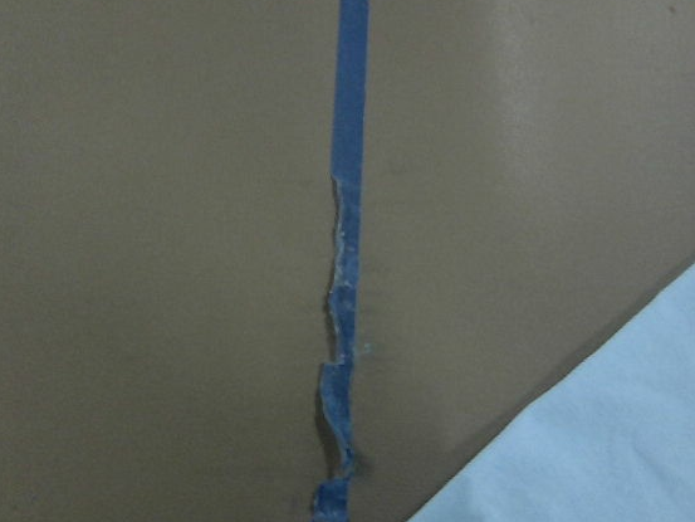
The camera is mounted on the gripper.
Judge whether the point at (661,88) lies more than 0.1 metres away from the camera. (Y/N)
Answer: Y.
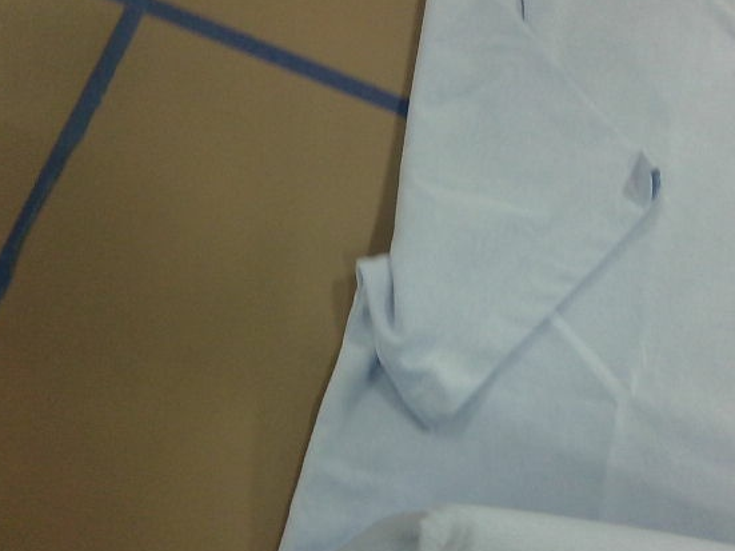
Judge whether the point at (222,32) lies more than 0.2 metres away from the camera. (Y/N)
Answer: Y.
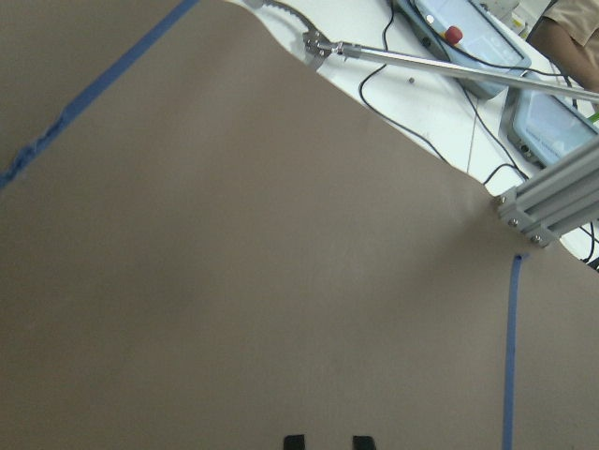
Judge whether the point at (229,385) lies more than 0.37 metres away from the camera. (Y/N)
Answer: N.
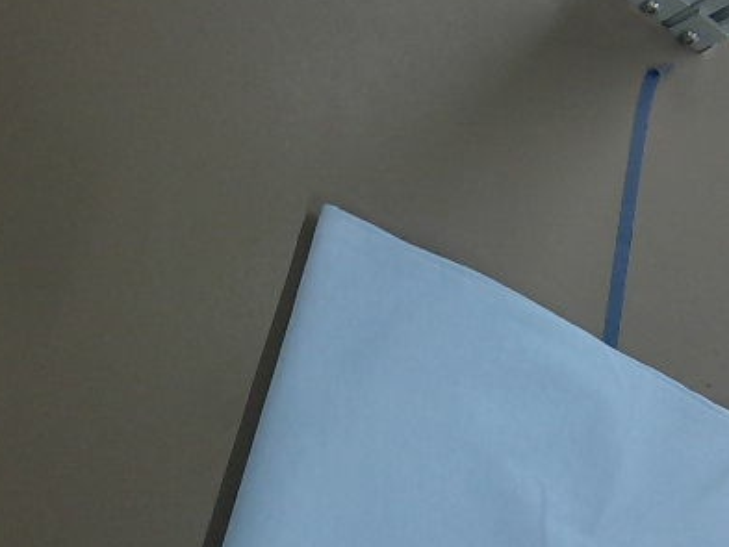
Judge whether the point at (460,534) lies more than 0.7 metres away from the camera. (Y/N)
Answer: N.
